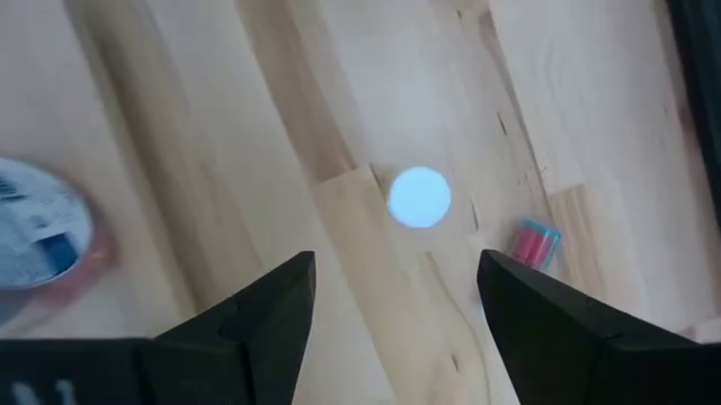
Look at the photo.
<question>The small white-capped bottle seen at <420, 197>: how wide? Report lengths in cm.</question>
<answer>About 2.7 centimeters</answer>
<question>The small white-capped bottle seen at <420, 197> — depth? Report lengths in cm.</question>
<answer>About 15.5 centimeters</answer>
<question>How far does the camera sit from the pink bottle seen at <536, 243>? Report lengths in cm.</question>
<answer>About 21.3 centimeters</answer>
